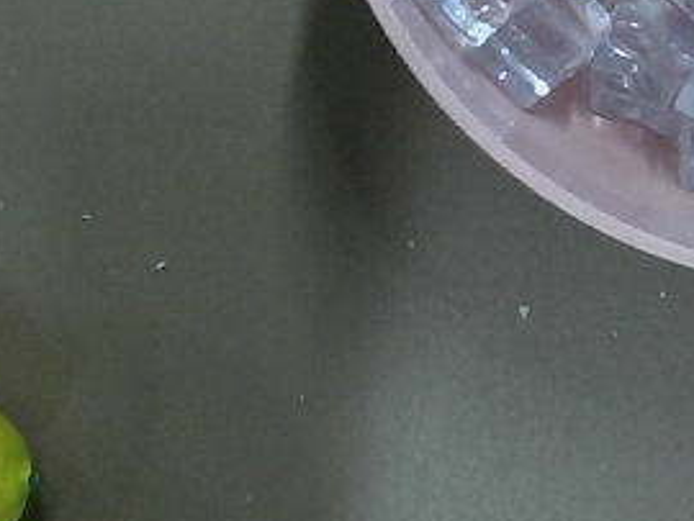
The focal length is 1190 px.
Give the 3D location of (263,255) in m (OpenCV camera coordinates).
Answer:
(-0.022, -0.002, 0.328)

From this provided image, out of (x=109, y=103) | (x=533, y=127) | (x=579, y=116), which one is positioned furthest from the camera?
(x=109, y=103)

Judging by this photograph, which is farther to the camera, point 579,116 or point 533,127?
point 579,116

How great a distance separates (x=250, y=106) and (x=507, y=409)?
0.11 m

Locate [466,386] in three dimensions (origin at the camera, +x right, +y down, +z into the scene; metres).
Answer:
(0.033, 0.034, 0.328)

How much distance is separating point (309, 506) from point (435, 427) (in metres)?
0.04

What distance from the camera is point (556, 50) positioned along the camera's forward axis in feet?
0.84

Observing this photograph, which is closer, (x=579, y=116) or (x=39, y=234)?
(x=579, y=116)

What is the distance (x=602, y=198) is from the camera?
0.23 metres

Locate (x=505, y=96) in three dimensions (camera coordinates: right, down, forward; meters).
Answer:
(0.034, -0.036, 0.256)

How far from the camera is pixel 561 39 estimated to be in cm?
25.4

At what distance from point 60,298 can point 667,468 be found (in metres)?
0.17

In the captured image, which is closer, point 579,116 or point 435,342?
point 579,116

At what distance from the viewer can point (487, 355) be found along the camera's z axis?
0.33 m

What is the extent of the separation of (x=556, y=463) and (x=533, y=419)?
0.01m

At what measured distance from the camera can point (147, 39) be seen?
32.3 cm

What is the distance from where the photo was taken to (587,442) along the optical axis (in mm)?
326

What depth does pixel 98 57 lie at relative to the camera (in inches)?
12.79

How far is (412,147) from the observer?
319mm

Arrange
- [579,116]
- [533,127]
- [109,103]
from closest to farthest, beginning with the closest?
[533,127] < [579,116] < [109,103]

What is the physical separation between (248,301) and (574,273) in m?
0.09

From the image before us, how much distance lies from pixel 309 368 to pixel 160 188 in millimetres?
64

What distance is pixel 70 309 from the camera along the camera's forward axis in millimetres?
336
